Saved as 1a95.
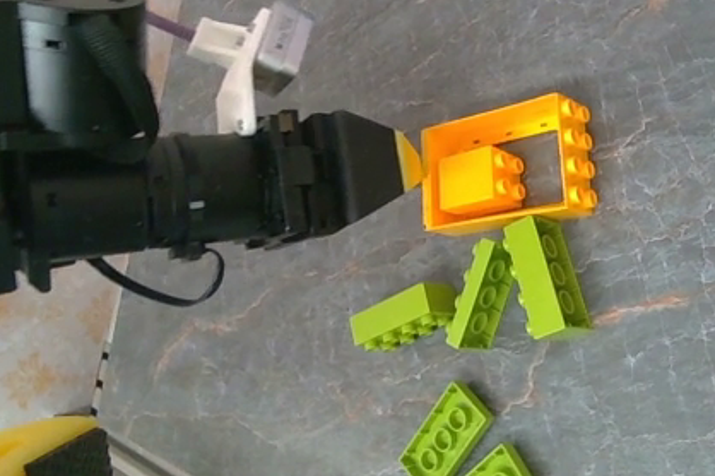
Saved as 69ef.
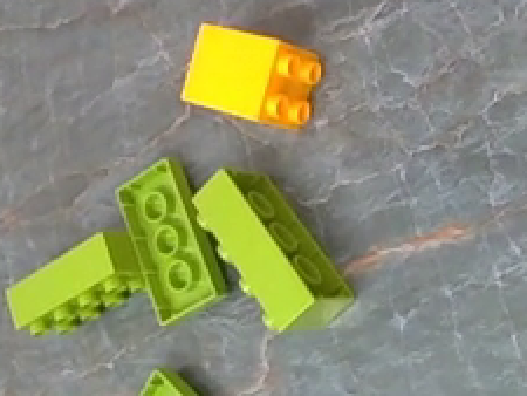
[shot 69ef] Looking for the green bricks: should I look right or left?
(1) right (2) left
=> (2) left
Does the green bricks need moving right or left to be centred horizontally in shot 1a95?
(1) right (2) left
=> (2) left
